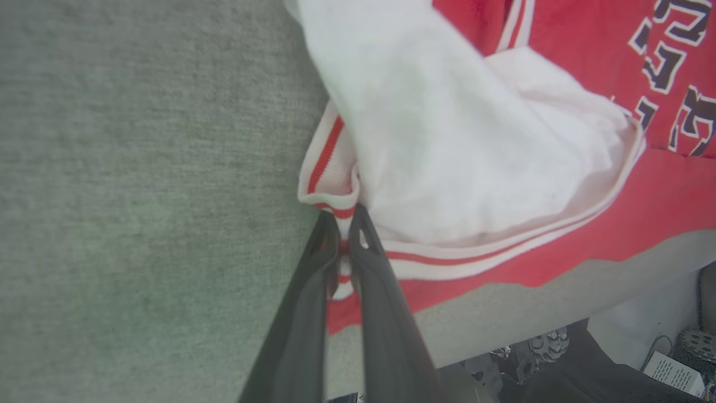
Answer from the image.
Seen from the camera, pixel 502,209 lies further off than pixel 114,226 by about 3.8 cm.
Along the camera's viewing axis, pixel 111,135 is 7.4 cm out.
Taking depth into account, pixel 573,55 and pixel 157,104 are 15.9 cm apart.
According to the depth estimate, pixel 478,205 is 11.3 cm from the camera.
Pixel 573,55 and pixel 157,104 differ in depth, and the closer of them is pixel 157,104.
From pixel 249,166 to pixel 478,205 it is 8.9 cm.
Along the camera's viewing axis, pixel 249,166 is 8.9 cm out.
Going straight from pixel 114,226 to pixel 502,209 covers 14.1 cm.
